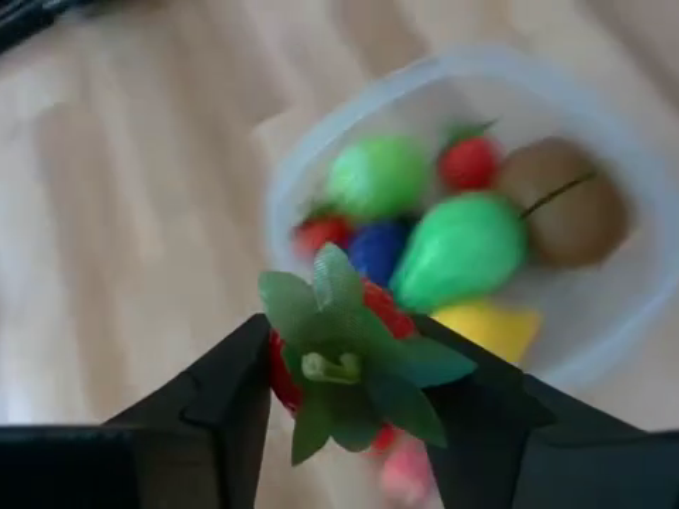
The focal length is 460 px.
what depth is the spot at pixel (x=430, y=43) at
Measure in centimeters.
30.3 centimeters.
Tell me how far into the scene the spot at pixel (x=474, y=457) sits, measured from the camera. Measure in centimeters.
7.4 centimeters.
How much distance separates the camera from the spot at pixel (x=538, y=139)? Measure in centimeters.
27.1 centimeters.
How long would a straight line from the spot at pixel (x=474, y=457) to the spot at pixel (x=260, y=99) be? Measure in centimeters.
28.8 centimeters.
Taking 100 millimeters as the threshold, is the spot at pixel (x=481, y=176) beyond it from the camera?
Yes.
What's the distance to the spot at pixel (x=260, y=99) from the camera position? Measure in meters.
0.315 meters.
